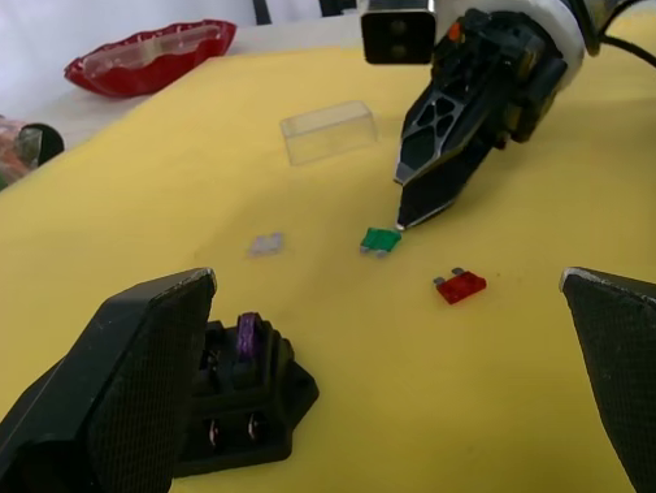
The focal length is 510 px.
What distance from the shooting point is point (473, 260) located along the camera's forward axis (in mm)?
228

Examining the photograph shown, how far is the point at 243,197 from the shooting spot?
0.339m

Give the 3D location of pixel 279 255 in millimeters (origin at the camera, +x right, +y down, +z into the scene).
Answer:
(-25, 5, 270)

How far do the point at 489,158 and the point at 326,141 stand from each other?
0.415ft

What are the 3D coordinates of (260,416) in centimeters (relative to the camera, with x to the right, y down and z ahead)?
(-2.3, 5.8, 17.4)

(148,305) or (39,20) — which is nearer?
(148,305)

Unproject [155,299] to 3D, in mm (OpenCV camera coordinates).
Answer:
(-26, 8, 77)

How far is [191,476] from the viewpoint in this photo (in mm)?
173

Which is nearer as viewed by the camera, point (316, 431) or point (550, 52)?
point (316, 431)

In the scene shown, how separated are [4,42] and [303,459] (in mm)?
907

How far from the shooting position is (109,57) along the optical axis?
2.473ft

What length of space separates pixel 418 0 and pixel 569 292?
206 millimetres

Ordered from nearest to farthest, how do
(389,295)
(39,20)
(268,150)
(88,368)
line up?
(88,368) < (389,295) < (268,150) < (39,20)

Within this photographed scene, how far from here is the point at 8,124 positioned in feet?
1.818

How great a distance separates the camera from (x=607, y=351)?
8.4cm

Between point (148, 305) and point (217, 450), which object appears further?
point (217, 450)

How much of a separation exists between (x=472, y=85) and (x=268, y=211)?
0.141 metres

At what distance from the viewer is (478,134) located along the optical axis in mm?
259

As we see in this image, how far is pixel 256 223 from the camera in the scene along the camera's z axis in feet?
1.003

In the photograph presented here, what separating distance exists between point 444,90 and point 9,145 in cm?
48.0

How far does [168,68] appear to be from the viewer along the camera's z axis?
70.9 cm

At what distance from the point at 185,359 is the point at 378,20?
0.227m

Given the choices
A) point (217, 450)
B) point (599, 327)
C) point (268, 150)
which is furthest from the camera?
point (268, 150)
